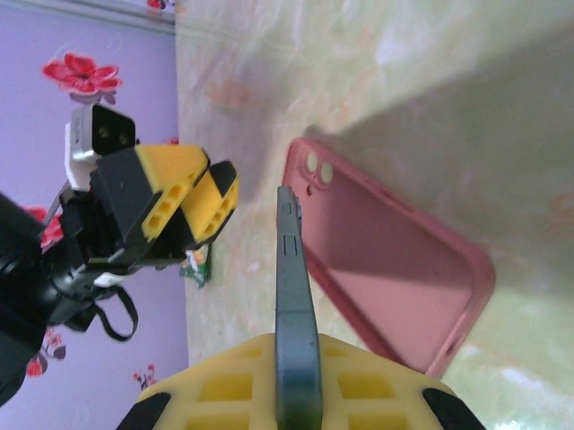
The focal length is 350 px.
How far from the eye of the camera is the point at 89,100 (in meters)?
0.611

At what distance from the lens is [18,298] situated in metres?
0.267

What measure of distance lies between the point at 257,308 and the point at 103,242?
14.9cm

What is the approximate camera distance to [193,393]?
6.8cm

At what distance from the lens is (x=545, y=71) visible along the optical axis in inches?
4.33

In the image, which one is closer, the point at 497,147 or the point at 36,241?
the point at 497,147

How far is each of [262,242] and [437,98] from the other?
0.194 meters

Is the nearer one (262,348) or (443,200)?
(262,348)

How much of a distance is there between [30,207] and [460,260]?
25.94 inches

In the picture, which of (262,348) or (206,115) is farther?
(206,115)

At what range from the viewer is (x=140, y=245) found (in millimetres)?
221

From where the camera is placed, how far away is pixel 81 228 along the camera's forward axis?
0.215m

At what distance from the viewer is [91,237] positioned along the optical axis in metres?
0.221

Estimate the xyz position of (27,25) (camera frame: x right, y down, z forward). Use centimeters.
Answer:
(-43.1, -31.2, 56.9)

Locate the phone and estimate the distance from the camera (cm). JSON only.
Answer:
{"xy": [291, 269], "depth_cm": 8.5}

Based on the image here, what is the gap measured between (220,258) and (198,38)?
0.958 feet

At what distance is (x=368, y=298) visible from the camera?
18.5cm

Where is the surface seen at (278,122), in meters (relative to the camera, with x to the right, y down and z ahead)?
(-0.009, -0.072, 0.270)
